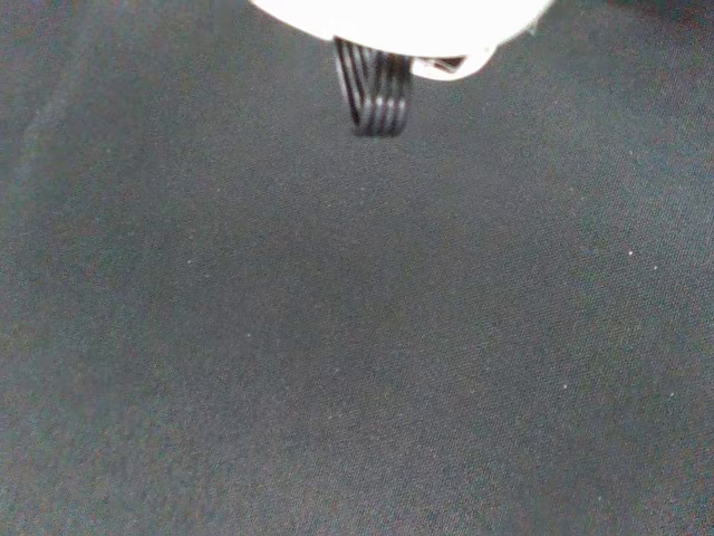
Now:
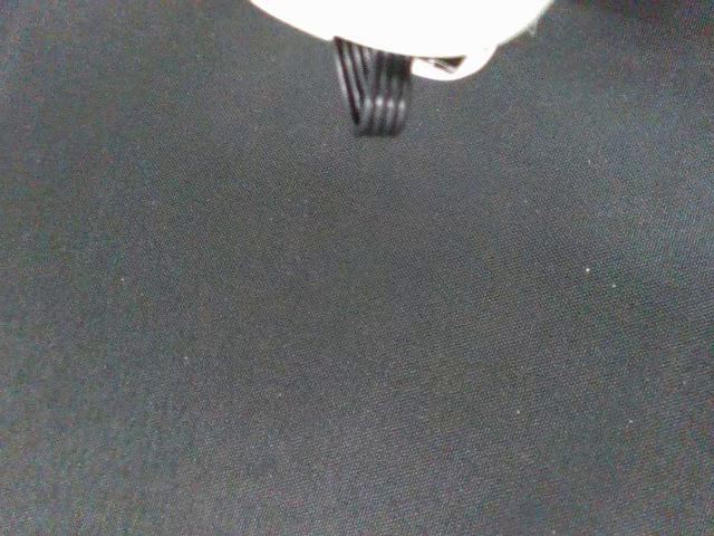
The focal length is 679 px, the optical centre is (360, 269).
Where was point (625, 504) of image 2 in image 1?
[668, 472]
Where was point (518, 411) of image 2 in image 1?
[565, 385]
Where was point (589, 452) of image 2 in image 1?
[633, 424]
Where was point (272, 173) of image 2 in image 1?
[328, 163]
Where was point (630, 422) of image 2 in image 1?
[672, 395]
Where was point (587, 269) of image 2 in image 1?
[630, 252]
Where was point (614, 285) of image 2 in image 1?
[656, 266]
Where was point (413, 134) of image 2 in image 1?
[462, 126]
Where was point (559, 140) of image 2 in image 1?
[601, 132]
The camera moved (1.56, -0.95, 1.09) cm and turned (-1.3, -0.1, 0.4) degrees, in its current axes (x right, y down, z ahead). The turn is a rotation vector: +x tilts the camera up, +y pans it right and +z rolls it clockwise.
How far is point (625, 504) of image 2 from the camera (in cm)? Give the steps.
Match in image 1: (668, 472)
Lens distortion: small
Without the rotation = (668, 472) rotated by (1.3, 0.1, -0.4) degrees = (669, 453)
Shift in y = 453 - 504 = -51 px
Pixels from centre = 453 - 269 = 184 px
Depth = (focal length * move down - pixels from centre * move ahead) / shift = (679 * (-0.95) - 184 * 1.09) / (-51) = (-645.05 - 200.56) / (-51) = -845.61 / (-51) = 16.6 cm
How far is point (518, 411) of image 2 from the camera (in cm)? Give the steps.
Match in image 1: (565, 385)
Lens distortion: small
Without the rotation = (565, 385) rotated by (1.3, 0.1, -0.4) degrees = (566, 368)
Shift in x = 566 - 518 = 48 px
Pixels from centre = 566 - 360 = 206 px
Depth = (focal length * move right - pixels from centre * move ahead) / shift = (679 * 1.56 - 206 * 1.09) / 48 = (1059.24 - 224.54) / 48 = 834.7 / 48 = 17.4 cm
